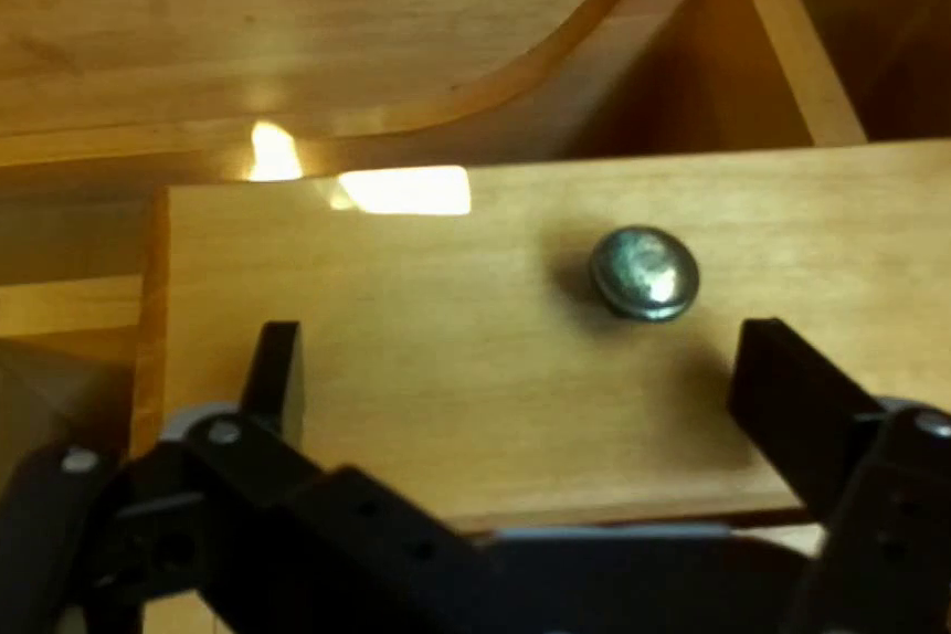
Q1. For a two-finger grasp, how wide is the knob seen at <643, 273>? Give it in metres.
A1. 0.022 metres

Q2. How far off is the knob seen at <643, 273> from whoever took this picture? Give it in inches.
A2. Its depth is about 6.6 inches.

